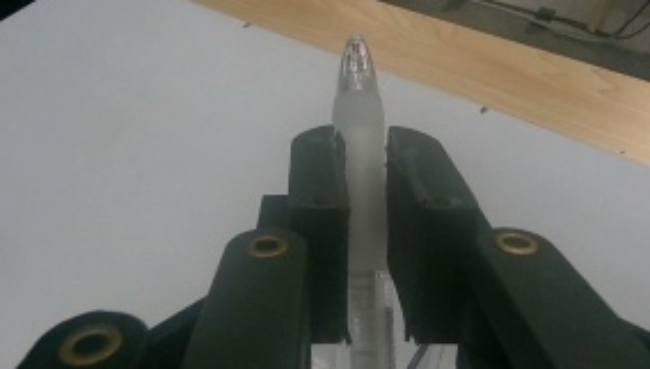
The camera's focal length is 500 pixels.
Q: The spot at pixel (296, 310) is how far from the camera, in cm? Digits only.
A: 6.2
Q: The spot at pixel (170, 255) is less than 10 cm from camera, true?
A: No.
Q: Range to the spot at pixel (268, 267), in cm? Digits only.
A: 7.0
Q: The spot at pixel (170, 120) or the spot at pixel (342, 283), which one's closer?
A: spot at pixel (342, 283)
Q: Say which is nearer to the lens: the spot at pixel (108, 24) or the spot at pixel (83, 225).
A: spot at pixel (83, 225)
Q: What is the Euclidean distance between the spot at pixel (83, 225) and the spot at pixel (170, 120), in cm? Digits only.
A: 9.1
